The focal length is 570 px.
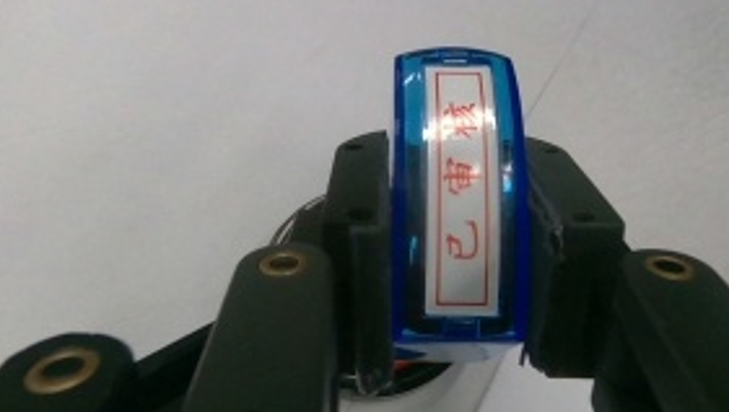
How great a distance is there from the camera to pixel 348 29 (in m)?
0.24

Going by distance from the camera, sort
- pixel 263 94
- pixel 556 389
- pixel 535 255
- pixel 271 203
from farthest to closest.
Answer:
pixel 263 94 > pixel 271 203 > pixel 556 389 > pixel 535 255

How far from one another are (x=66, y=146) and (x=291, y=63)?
0.288ft

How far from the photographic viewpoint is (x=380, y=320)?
0.281 ft

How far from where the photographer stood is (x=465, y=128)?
0.10m

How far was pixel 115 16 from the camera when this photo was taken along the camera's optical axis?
24.0 centimetres

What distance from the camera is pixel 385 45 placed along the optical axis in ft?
0.78

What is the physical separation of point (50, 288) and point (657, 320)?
0.18 metres

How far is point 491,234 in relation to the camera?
0.09 metres

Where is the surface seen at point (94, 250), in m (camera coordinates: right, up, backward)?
(-0.088, -0.015, -0.190)

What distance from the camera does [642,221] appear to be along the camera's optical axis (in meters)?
0.20

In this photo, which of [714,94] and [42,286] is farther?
[714,94]

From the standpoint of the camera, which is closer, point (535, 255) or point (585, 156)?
point (535, 255)

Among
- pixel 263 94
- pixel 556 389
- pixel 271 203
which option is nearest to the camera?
pixel 556 389

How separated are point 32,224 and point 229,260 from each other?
6.7 cm

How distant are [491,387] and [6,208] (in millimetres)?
170

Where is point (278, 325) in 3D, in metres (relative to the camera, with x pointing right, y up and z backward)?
(-0.010, -0.014, -0.067)

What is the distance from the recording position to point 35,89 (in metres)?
0.22

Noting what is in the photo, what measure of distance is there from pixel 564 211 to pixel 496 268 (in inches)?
0.57

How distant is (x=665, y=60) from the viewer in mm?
239

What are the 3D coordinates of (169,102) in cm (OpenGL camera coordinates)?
(-7.3, 3.9, -22.0)

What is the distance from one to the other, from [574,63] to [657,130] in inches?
1.76

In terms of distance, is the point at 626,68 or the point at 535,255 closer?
the point at 535,255
